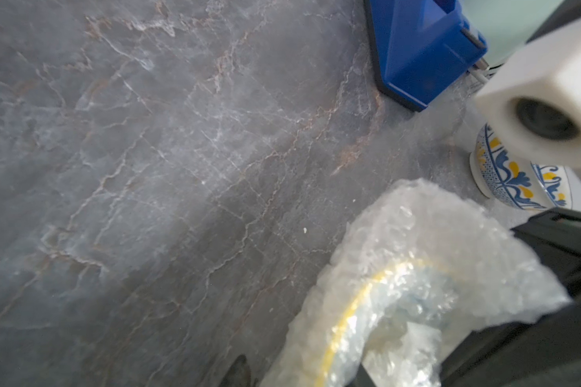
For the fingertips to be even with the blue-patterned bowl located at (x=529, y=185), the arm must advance 15.5 cm.
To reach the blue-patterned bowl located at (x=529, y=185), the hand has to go right.
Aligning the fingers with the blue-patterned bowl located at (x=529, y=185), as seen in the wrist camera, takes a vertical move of 0.3 cm up.
